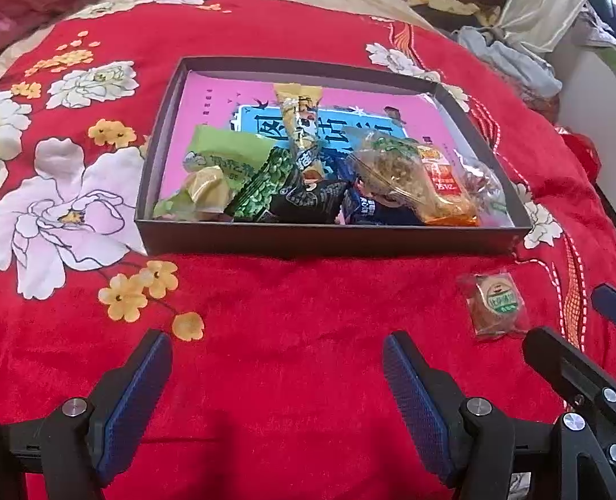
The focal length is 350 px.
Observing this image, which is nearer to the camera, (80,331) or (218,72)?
(80,331)

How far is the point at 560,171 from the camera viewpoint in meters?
0.366

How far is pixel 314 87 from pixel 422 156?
10.6 centimetres

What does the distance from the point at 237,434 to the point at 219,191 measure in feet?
0.475

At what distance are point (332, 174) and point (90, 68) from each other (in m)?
0.314

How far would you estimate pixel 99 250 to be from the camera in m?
0.184

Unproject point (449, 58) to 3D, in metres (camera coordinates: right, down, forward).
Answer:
(0.263, -0.343, 0.534)

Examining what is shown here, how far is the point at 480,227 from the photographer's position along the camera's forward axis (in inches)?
9.34

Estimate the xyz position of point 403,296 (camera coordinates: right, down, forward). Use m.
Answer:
(0.064, 0.031, 0.230)

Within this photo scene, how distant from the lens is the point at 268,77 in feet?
1.137

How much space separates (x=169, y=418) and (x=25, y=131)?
27.6 centimetres

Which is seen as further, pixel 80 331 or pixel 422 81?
pixel 422 81

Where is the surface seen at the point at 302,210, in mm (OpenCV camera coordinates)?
(-3, -23, 202)

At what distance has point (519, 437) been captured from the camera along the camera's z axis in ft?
0.226

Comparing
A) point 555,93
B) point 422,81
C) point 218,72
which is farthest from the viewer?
point 555,93

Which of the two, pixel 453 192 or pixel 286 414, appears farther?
pixel 453 192

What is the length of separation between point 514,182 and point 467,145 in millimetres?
70

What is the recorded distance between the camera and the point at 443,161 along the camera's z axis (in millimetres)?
284

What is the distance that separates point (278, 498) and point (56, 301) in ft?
0.538

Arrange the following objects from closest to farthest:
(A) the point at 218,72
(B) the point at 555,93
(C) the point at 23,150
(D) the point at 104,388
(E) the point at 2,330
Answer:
(D) the point at 104,388
(E) the point at 2,330
(C) the point at 23,150
(A) the point at 218,72
(B) the point at 555,93

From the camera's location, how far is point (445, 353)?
0.701ft

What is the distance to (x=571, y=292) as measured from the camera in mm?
267

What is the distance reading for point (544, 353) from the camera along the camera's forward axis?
11.8 centimetres
